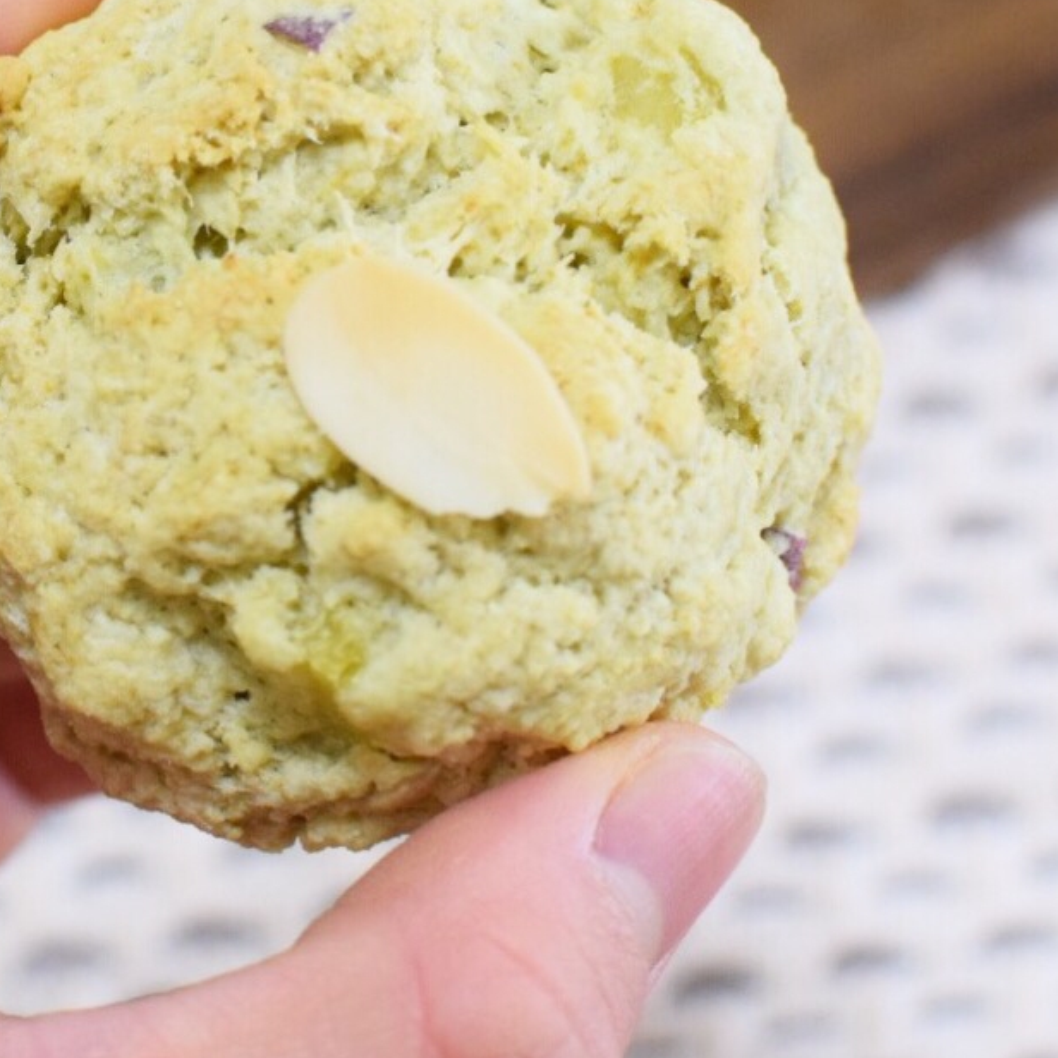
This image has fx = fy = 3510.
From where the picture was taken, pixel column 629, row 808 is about 0.22 metres away.
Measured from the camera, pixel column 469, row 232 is 0.22 metres away.
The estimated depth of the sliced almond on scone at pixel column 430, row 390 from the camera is 0.21 metres.
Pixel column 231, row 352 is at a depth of 0.22 metres.
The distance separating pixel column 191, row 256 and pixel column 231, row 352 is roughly 0.01 metres.
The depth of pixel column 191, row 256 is 0.22 metres.
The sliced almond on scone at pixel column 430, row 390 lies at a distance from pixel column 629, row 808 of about 0.03 metres.
